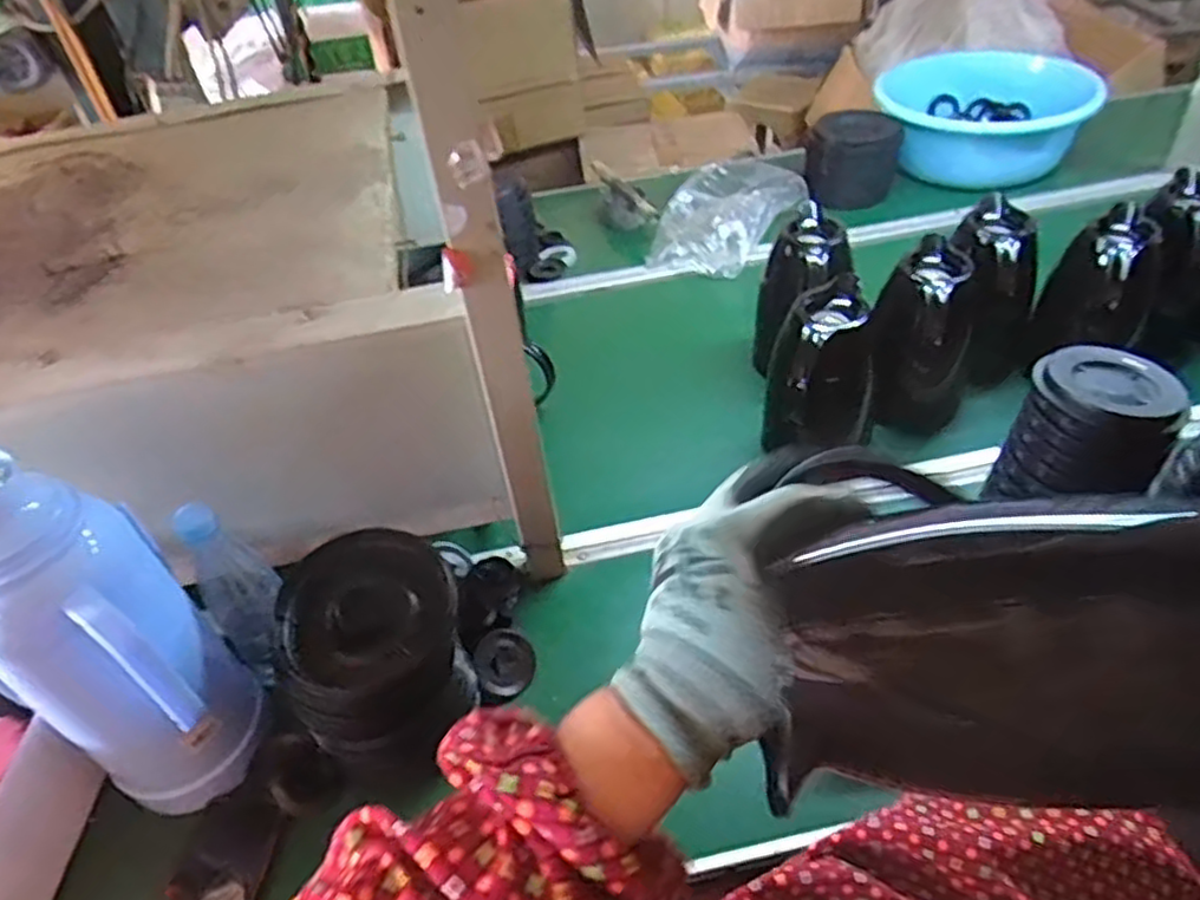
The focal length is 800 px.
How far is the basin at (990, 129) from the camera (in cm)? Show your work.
Opposite edges: (874, 100), (1108, 100)
True span ≈ 43.2 cm
Span in pixels = 1108 − 874 = 234 px
Depth = focal length × true span / span in pixels = 800 × 43.2 / 234 = 147.7 cm
